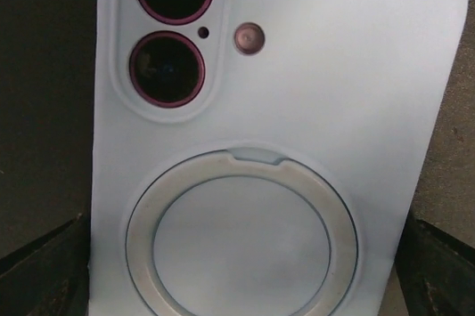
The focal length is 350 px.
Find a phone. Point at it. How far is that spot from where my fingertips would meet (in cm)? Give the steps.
Where the fingertips would meet: at (246, 238), depth ≈ 9.6 cm
Phone: at (275, 47), depth ≈ 7.7 cm
Ahead = object depth - fingertip depth = 7.7 - 9.6 = -1.9 cm
Right of the fingertips ≈ 0.6 cm
Down from the fingertips ≈ -4.8 cm
Straight-line distance = sqrt(ahead^2 + right^2 + down^2) = sqrt((-1.9)^2 + 0.6^2 + (-4.8)^2) = 5.2 cm
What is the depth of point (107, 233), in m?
0.090
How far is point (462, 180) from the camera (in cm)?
9.1
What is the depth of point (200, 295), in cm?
9.5
